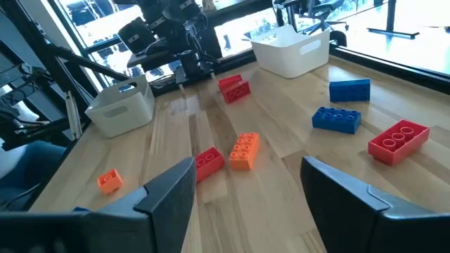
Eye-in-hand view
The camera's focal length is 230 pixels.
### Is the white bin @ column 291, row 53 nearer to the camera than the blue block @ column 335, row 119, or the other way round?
The blue block

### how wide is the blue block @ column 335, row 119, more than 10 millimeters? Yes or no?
Yes

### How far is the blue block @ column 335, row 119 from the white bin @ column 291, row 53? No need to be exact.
About 231 millimeters

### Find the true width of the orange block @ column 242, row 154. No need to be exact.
About 37 millimeters

